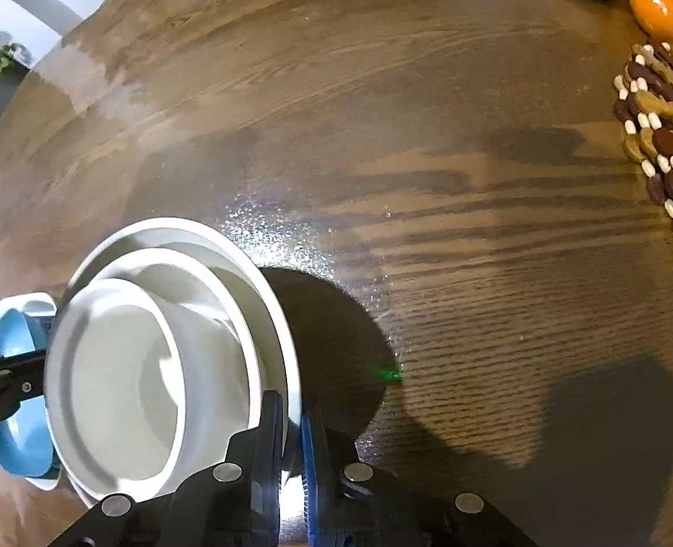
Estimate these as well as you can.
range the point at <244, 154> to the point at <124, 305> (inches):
4.7
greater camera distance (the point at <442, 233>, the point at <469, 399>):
point at <442, 233>
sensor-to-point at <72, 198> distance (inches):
9.6
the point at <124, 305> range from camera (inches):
4.8
